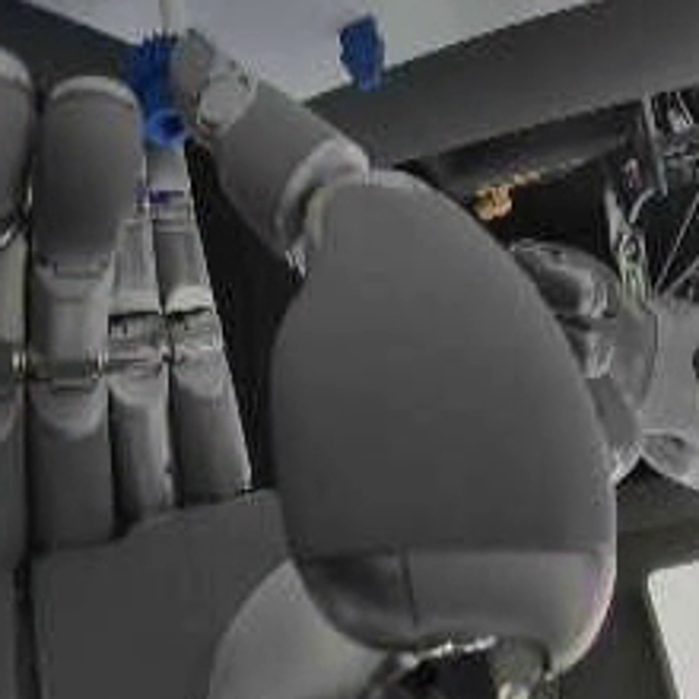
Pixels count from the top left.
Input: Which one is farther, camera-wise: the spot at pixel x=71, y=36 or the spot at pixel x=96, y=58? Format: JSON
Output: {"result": "spot at pixel x=96, y=58"}
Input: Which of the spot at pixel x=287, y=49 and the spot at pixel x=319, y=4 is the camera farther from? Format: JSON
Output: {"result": "spot at pixel x=287, y=49"}
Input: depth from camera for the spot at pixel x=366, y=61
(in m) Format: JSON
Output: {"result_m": 0.175}
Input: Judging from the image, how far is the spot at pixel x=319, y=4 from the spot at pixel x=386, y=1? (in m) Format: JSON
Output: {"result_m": 0.032}
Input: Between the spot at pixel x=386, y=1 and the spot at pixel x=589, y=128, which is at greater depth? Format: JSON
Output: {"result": "spot at pixel x=589, y=128"}
